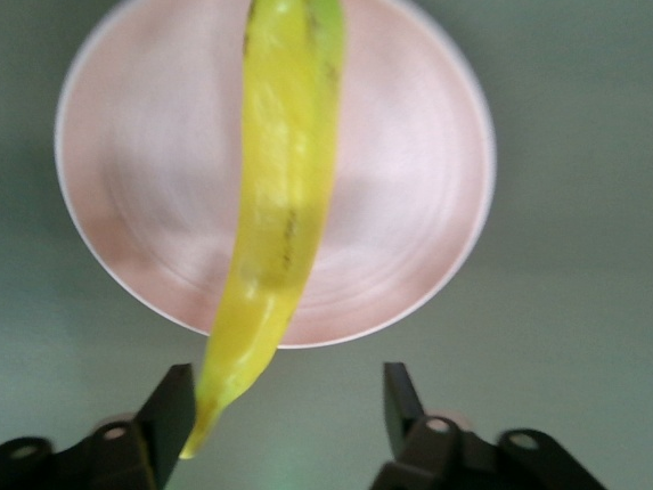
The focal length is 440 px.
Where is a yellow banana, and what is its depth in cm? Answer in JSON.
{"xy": [295, 26], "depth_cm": 13.8}
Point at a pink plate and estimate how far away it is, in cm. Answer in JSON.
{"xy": [148, 140], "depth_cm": 20.5}
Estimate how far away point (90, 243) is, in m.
0.21
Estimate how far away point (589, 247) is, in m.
0.24
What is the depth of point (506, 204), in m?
0.23
